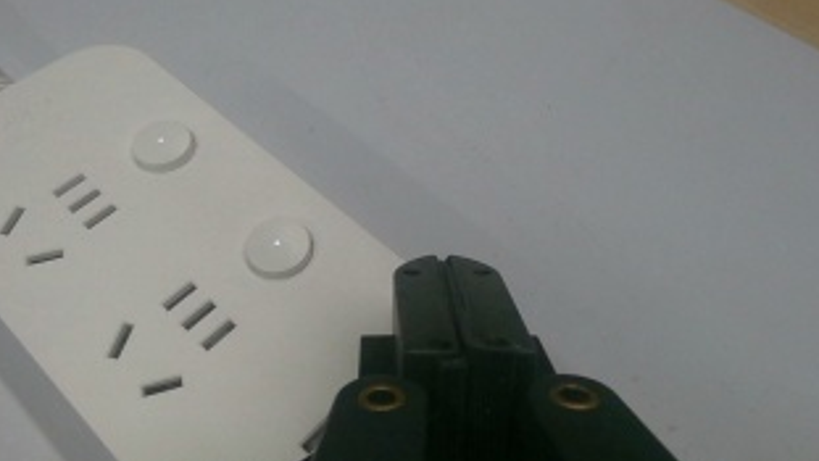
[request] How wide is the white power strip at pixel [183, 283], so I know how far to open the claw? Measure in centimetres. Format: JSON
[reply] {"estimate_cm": 6.4}
